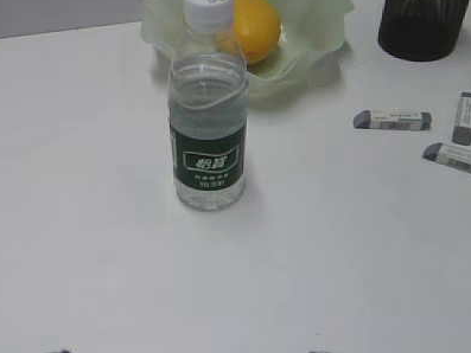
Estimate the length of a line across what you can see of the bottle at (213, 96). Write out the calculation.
Actual size ≈ 5.5 cm
Endpoints: (169, 96), (247, 96)
Apparent size = 247 − 169 = 78 px
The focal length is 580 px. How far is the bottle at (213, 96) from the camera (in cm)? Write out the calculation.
Depth = focal length × actual size ÷ apparent size = 580 × 5.5 ÷ 78 = 40.9 cm
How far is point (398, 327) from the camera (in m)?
0.397
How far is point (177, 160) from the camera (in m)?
0.456
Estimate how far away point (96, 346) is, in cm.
40.2
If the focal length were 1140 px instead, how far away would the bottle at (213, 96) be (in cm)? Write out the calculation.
Depth = focal length × actual size ÷ apparent size = 1140 × 5.5 ÷ 78 = 80.4 cm
